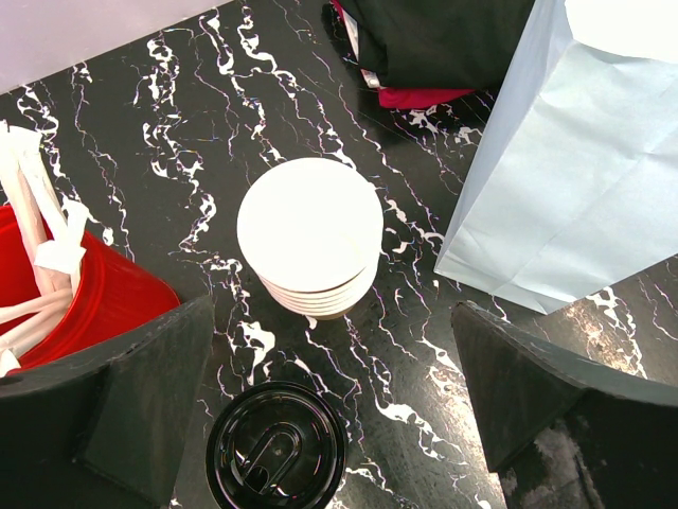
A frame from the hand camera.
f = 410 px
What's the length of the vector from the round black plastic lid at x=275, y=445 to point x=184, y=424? Roughly 176 mm.
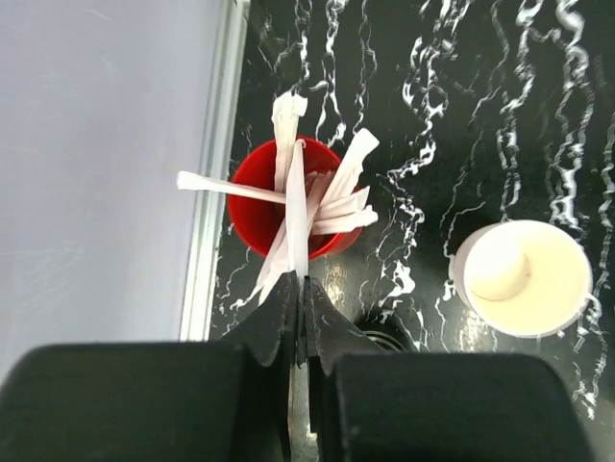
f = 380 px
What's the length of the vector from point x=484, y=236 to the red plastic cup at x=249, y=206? Roughly 207 mm.
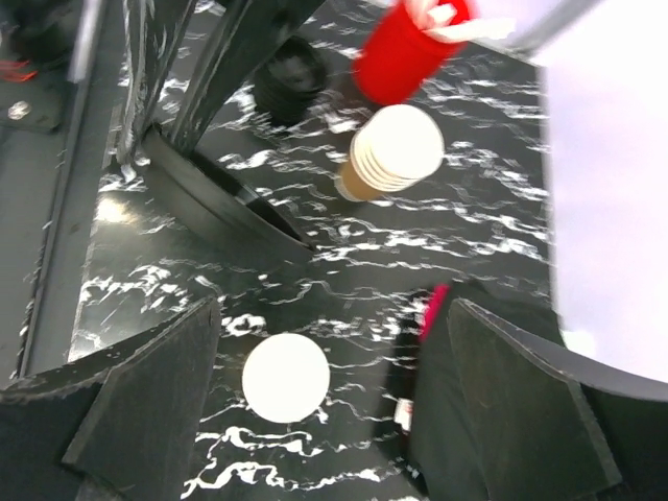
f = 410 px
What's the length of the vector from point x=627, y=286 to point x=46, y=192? Roughly 765 mm.
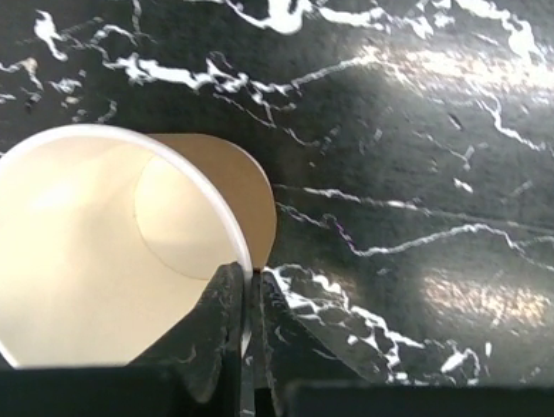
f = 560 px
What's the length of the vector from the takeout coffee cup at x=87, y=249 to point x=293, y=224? Roughly 97 mm.
